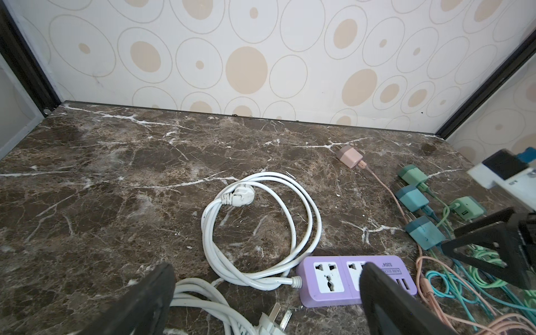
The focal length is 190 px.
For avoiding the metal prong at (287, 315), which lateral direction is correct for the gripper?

left

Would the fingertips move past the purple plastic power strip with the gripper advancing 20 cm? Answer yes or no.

Yes.

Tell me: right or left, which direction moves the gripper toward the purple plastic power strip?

right

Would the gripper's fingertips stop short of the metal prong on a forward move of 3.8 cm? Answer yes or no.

Yes.

